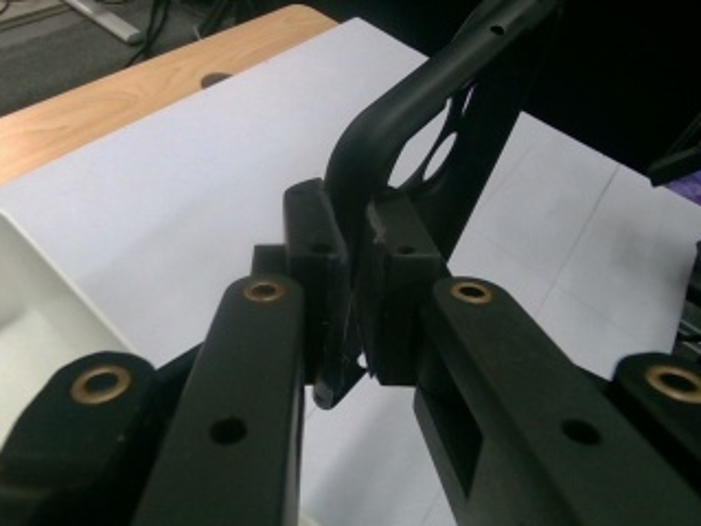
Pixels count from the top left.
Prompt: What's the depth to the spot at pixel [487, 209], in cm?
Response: Around 48.5 cm.

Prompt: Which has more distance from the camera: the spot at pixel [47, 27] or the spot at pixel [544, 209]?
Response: The spot at pixel [47, 27].

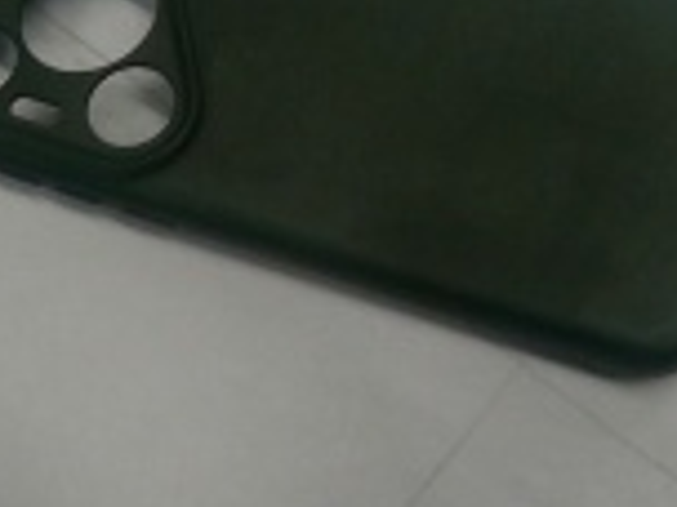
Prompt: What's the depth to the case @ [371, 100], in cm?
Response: Around 18.7 cm.

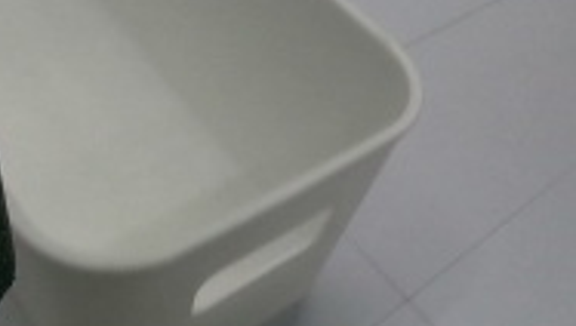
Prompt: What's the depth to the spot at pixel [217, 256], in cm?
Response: Around 13.8 cm.

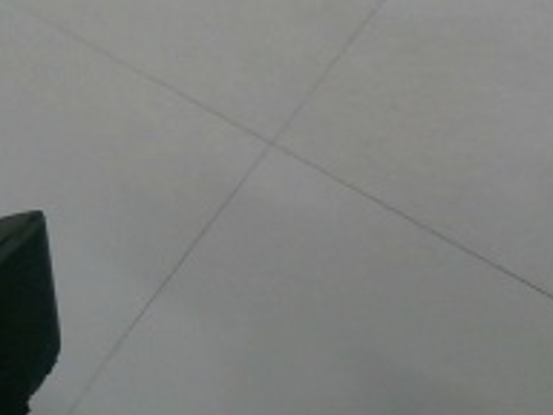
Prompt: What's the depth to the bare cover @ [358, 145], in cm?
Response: Around 19.2 cm.

